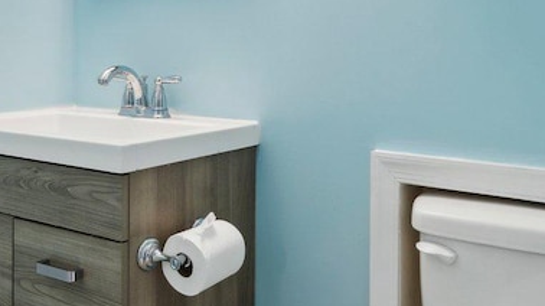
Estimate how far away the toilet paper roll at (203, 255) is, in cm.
124.0
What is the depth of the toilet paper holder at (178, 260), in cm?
124.3
